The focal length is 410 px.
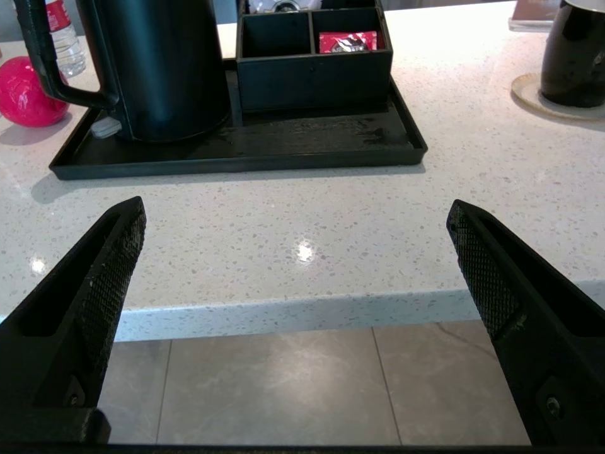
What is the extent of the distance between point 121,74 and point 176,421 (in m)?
0.984

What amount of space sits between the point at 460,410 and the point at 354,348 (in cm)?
30.4

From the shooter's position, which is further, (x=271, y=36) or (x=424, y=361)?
(x=424, y=361)

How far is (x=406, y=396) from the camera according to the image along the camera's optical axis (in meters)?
1.105

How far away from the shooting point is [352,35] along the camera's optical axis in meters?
0.480

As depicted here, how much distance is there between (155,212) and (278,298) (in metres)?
0.135

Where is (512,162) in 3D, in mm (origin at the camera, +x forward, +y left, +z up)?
(402, -196, 60)

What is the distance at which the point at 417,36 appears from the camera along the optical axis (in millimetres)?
630

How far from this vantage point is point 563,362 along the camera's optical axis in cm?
8.4

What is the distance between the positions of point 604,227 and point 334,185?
21.1 centimetres

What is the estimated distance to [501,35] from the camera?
61.6 centimetres

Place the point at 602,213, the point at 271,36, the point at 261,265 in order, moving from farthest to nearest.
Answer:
the point at 271,36, the point at 602,213, the point at 261,265

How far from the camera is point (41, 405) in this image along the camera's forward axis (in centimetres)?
6.5

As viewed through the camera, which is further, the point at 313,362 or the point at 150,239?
the point at 313,362

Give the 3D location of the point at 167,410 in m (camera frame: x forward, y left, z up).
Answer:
(1.079, 0.368, -0.501)

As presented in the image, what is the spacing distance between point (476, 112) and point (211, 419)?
3.193 feet

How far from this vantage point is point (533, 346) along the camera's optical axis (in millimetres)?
94

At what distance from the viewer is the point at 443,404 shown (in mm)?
1090

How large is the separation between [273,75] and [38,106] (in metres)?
0.248

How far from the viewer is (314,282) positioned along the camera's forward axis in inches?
11.14

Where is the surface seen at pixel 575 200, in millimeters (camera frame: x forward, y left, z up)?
(363, -228, 22)

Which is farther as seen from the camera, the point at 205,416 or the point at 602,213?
the point at 205,416

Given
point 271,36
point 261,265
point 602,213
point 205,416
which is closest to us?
point 261,265
